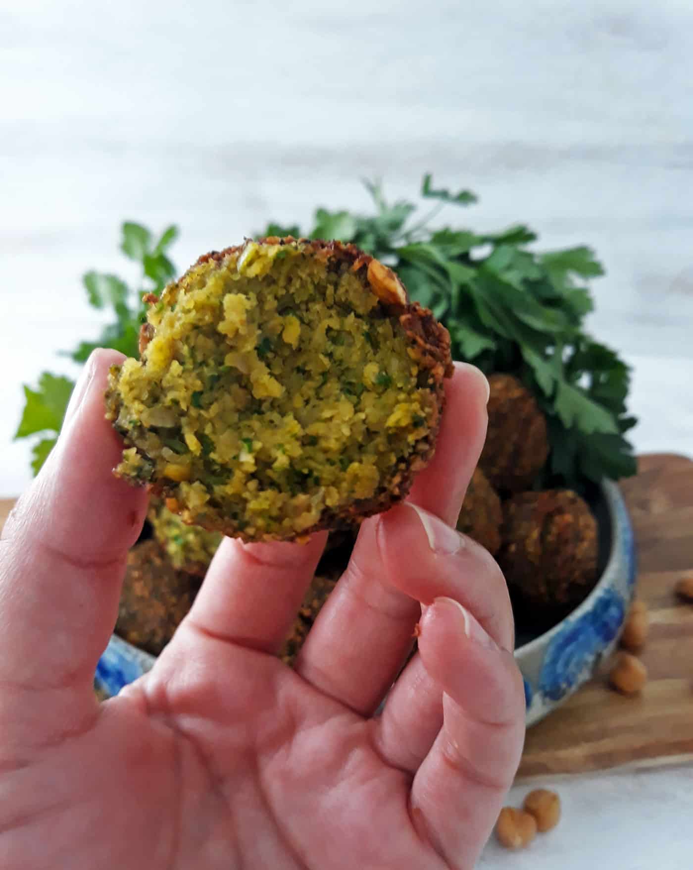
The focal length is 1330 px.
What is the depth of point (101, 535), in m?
0.333
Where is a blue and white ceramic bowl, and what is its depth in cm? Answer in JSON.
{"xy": [535, 655], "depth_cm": 43.2}
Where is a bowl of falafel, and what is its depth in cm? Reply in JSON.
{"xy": [335, 454], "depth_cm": 31.2}
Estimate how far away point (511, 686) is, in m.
0.341
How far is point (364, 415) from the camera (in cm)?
31.5
